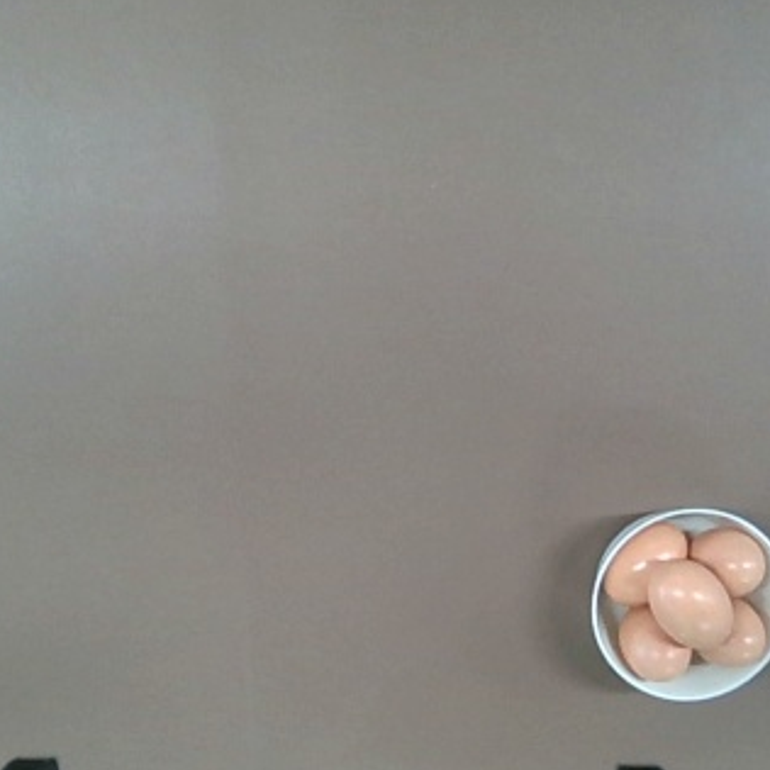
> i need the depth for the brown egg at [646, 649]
Its depth is about 21.9 inches.
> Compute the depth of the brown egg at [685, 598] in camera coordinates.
About 20.9 inches from the camera.
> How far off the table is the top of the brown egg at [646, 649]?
Its top is 2.0 inches up.
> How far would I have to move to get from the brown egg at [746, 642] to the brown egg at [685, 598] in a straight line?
It's about 2.3 inches.
